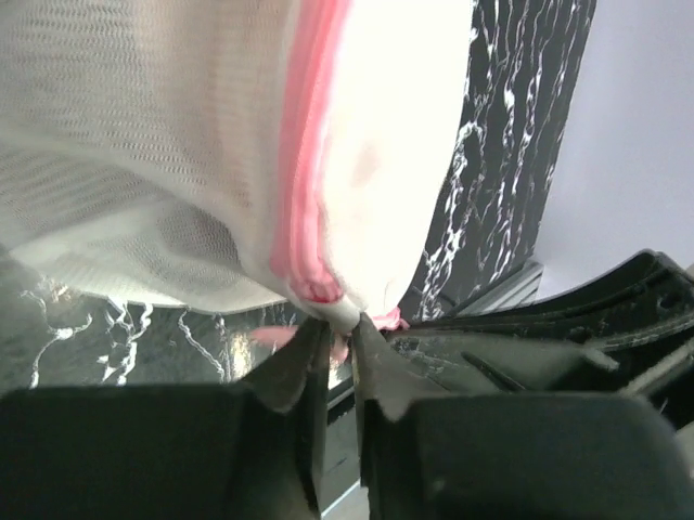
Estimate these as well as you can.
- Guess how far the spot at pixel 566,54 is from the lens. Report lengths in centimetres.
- 48.6 cm
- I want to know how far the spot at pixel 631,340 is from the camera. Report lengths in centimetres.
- 15.2 cm
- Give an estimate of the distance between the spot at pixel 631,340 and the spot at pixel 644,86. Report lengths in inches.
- 20.7 in
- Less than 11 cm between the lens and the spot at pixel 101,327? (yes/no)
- no
